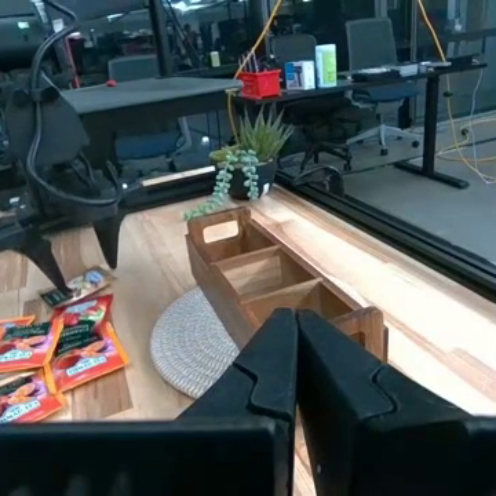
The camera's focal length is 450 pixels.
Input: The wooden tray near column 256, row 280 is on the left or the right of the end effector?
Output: left
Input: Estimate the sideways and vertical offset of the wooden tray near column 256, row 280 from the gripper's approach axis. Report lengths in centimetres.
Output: 1.3 to the left, 11.8 down
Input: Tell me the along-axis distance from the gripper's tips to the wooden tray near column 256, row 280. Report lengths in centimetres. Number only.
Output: 28.4
